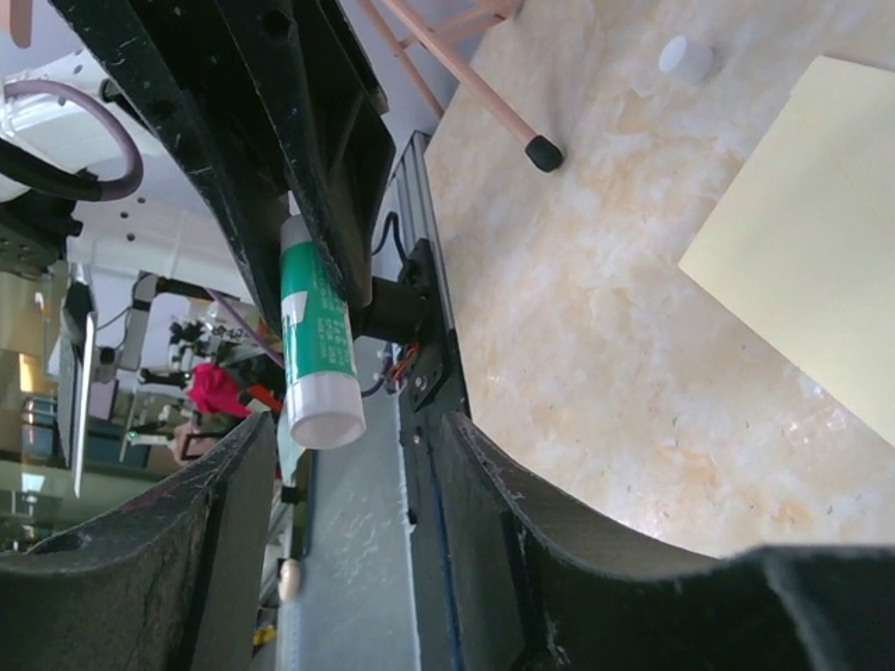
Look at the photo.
Does reaching the small white cylinder at (685, 59) mean moving the hand left or right? Tell me briefly. Easy: right.
Could you estimate how far the glue stick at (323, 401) is from the fingertips of the gripper? Tell me briefly. About 10 mm from the glue stick.
How far is the small white cylinder at (685, 59) from me, looking through this camera? Tell me briefly. Looks like 327 mm.
